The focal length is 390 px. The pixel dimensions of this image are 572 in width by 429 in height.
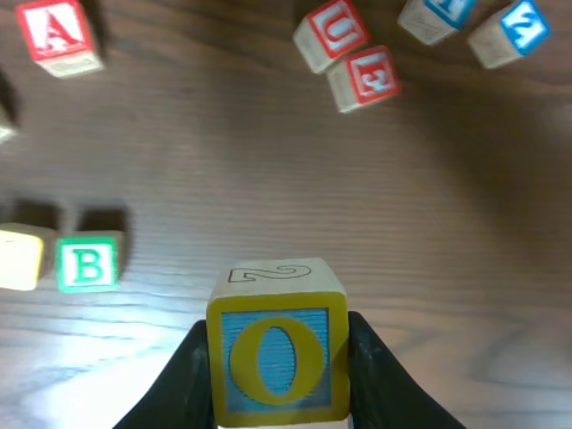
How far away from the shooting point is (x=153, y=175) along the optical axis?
23.9 cm

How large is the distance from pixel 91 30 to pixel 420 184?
23.4 centimetres

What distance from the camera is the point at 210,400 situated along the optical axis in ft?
0.252

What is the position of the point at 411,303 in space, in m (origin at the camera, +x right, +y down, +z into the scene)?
(0.093, 0.066, 0.291)

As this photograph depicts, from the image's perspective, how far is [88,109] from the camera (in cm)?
22.7

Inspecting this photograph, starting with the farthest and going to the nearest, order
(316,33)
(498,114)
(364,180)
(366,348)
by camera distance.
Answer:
(498,114)
(364,180)
(316,33)
(366,348)

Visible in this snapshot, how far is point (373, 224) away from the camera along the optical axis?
0.279m

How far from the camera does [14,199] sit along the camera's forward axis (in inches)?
8.69

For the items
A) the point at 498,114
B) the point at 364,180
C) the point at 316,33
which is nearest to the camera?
the point at 316,33

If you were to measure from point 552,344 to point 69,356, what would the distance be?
36.5 cm

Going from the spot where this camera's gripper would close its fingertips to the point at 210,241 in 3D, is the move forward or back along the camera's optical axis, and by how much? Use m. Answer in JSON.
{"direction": "forward", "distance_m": 0.156}

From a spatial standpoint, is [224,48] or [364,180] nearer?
[224,48]

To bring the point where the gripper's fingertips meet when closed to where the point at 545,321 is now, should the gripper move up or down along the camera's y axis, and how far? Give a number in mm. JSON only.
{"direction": "down", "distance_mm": 52}

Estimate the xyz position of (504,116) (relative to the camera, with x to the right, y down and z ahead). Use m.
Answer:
(0.165, -0.075, 0.298)

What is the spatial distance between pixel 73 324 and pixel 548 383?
1.208 ft

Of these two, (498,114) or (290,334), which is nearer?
(290,334)

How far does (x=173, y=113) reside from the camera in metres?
0.239

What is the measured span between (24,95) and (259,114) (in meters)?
0.140

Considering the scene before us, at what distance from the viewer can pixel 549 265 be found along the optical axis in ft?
1.045

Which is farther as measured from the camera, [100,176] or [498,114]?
[498,114]

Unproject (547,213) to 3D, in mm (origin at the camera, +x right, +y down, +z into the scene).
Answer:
(208, -1, 315)

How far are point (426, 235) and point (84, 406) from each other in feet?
0.852

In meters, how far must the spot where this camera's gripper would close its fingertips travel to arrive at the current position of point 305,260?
0.027

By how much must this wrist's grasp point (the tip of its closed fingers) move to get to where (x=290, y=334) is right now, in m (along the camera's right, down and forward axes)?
(0.005, -0.010, -0.015)

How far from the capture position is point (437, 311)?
0.296 meters

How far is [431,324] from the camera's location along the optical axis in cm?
29.6

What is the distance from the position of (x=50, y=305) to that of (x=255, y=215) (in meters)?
0.139
